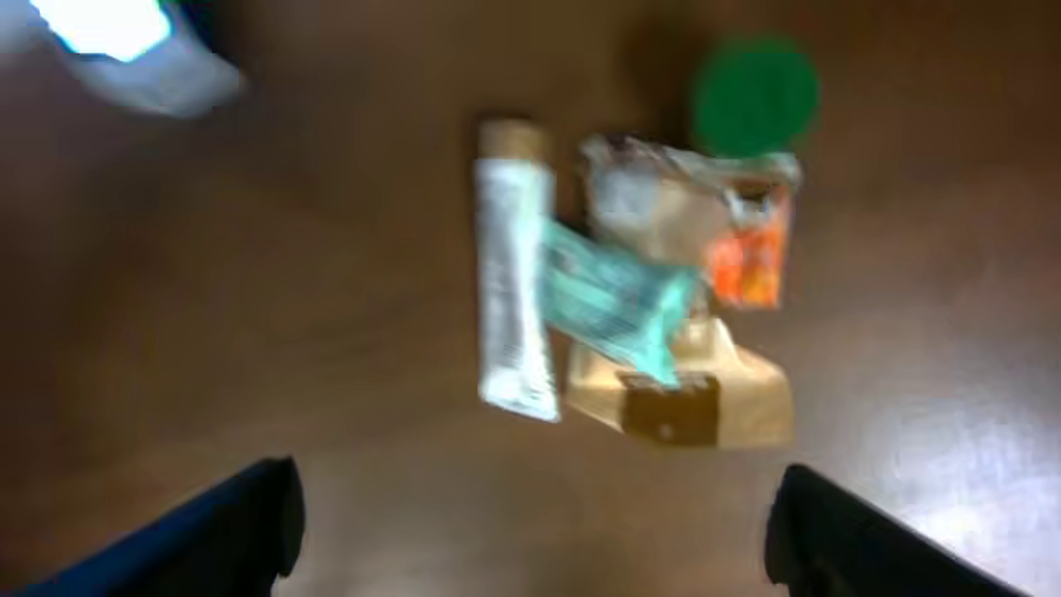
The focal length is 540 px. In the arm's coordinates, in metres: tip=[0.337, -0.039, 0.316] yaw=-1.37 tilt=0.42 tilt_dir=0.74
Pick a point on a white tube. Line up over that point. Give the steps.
White tube: at (516, 274)
Going straight down, the gripper lands at: (617, 322)
Gap right in the picture ≈ -0.072 m
Gap up in the picture ≈ 0.029 m
Picture right, in the arm's axes = (cos(yaw), sin(yaw)) = (cos(-1.37), sin(-1.37)) = (0.199, -0.980)
Picture up, in the arm's axes = (-sin(yaw), cos(yaw)) = (0.980, 0.199)
Move = gap right × picture right + gap up × picture up = -0.072 × (0.199, -0.980) + 0.029 × (0.980, 0.199) = (0.014, 0.076) m
Target = tip + move = (0.337, -0.039) + (0.014, 0.076) = (0.351, 0.037) m
Length of the move = √(0.014² + 0.076²) = 0.077 m
Lined up before the move (within 0.02 m)? 0.077 ≥ 0.02, so no
